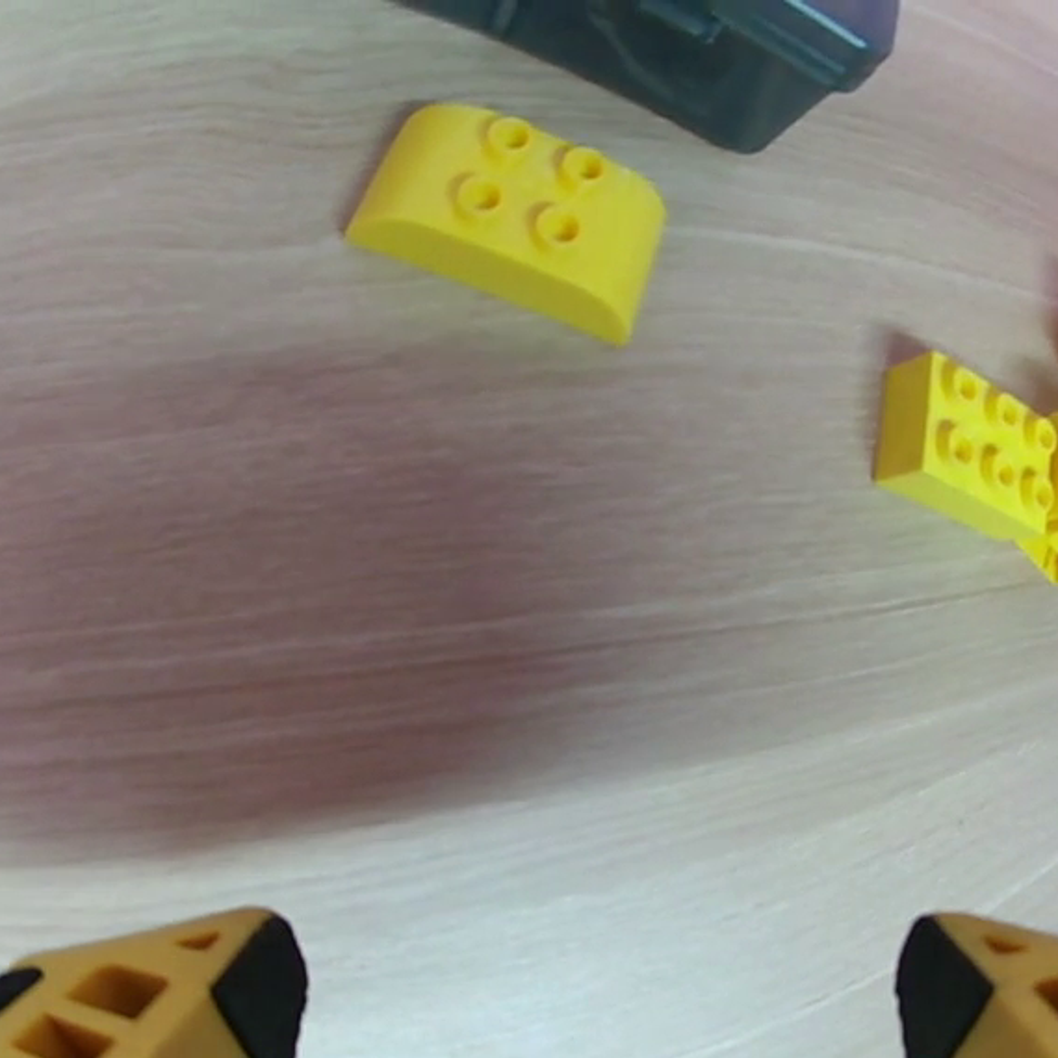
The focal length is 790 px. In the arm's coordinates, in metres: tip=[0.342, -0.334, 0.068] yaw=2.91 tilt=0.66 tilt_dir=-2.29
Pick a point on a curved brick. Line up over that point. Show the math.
Curved brick: pixel (509, 214)
Spot straight below the gripper: (501, 850)
Error right in the image ≈ -0.006 m
Error up in the image ≈ 0.120 m
Image right, in the arm's axes = (cos(yaw), sin(yaw)) = (cos(2.91), sin(2.91)) = (-0.973, 0.230)
Image up, in the arm's axes = (-sin(yaw), cos(yaw)) = (-0.230, -0.973)
Move = error right * image right + error up * image up = -0.006 * (-0.973, 0.230) + 0.120 * (-0.230, -0.973) = (-0.022, -0.118) m
Target = tip + move = (0.342, -0.334) + (-0.022, -0.118) = (0.320, -0.452) m
Length of the move = sqrt((-0.022)^2 + (-0.118)^2) = 0.120 m
Lined up before moving (within 0.02 m)? 0.120 >= 0.02, so no
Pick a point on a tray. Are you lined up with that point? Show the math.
Tray: pixel (682, 47)
Spot straight below the gripper: (501, 850)
Error right in the image ≈ 0.026 m
Error up in the image ≈ 0.165 m
Image right, in the arm's axes = (cos(yaw), sin(yaw)) = (cos(2.91), sin(2.91)) = (-0.973, 0.230)
Image up, in the arm's axes = (-sin(yaw), cos(yaw)) = (-0.230, -0.973)
Move = error right * image right + error up * image up = 0.026 * (-0.973, 0.230) + 0.165 * (-0.230, -0.973) = (-0.063, -0.155) m
Target = tip + move = (0.342, -0.334) + (-0.063, -0.155) = (0.279, -0.489) m
Length of the move = sqrt((-0.063)^2 + (-0.155)^2) = 0.167 m
Lined up (within 0.02 m)? 0.167 >= 0.02, so no
